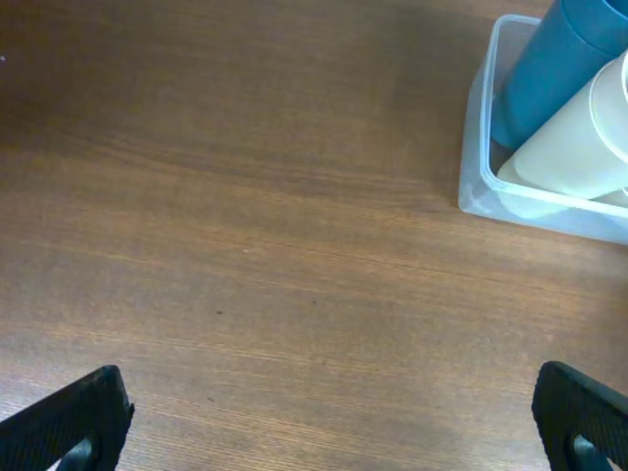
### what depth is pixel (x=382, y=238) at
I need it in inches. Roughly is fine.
17 inches

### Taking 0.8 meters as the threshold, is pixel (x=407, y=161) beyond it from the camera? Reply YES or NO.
NO

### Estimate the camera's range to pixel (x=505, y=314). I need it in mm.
414 millimeters

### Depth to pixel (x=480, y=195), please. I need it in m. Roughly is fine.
0.38 meters

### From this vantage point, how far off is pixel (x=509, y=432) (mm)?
382 millimeters

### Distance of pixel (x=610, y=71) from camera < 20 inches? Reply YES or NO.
YES

